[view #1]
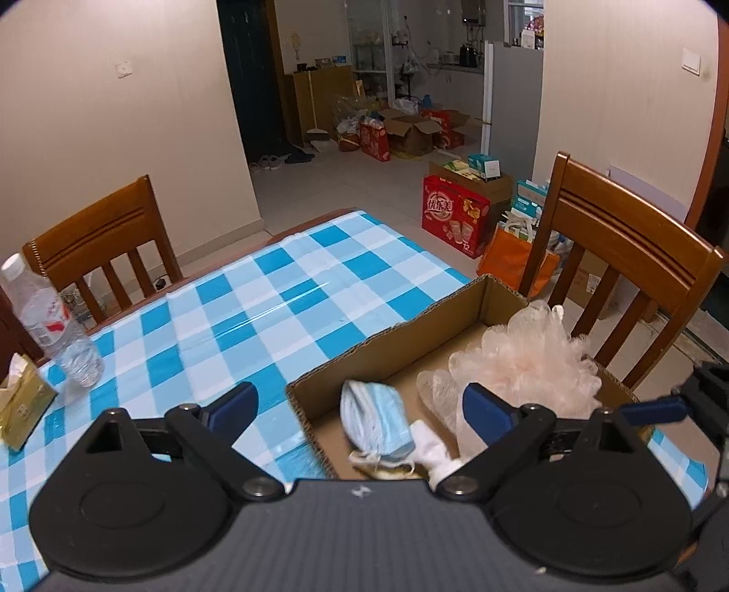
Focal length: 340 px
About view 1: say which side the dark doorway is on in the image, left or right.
left
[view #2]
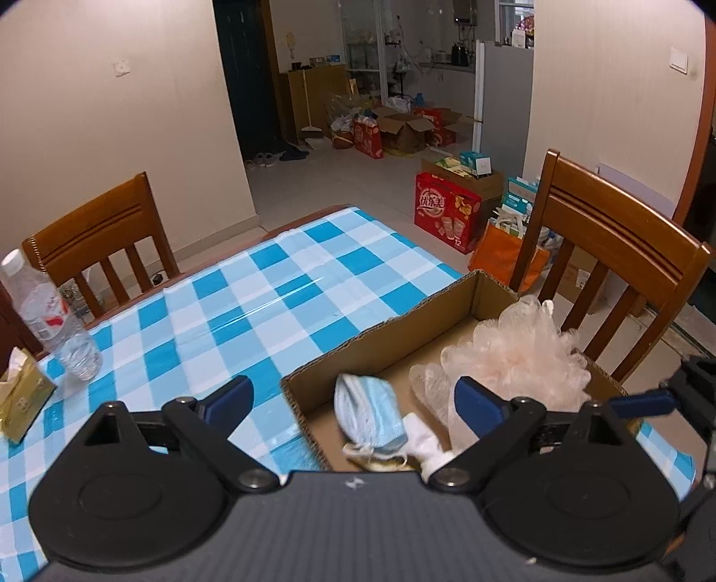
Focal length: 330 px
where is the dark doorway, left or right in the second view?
left
